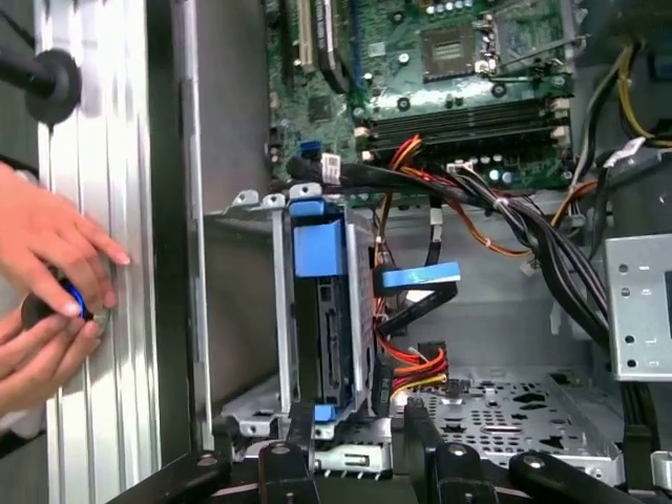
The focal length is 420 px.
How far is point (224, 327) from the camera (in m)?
0.276
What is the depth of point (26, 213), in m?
0.404
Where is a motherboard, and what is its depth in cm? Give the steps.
Position in the image: (469, 76)
Edge pixels: (270, 96), (570, 96)
Apparent size = 570 - 270 = 300 px
Real size: about 24.4 cm
Distance from the camera = focal length * real size / apparent size = 420 * 24.4 / 300 = 34.2 cm
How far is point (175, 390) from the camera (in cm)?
21.5
